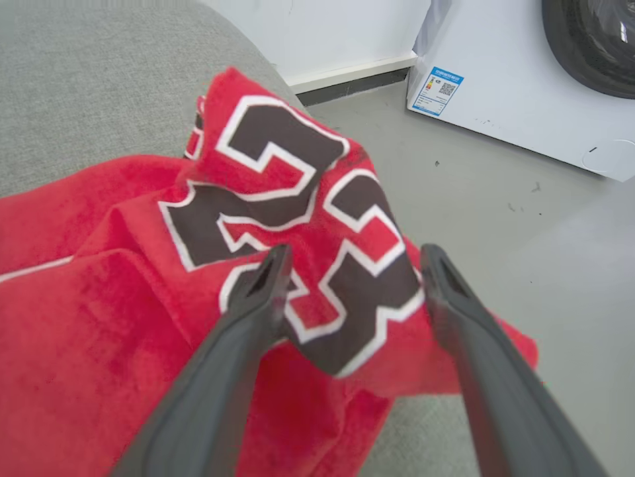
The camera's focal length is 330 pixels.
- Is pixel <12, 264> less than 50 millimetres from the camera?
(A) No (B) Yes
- A
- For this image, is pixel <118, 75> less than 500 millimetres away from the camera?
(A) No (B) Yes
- B
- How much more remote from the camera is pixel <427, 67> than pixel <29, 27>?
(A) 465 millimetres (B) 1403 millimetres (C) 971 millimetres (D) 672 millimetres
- A
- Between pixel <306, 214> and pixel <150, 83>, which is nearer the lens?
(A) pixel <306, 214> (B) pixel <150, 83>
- A
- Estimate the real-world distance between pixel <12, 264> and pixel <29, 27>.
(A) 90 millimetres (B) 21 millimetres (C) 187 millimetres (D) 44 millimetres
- C
